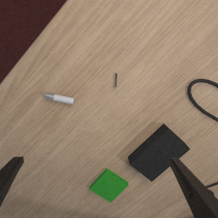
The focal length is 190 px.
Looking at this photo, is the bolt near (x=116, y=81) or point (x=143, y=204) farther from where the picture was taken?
point (x=143, y=204)

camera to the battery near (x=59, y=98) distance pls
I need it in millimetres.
297 mm

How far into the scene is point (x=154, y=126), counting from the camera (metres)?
0.331 m

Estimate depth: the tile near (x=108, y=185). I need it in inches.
14.1 in

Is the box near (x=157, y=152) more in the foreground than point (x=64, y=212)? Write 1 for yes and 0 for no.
1

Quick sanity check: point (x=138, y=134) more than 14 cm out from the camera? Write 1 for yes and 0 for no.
1

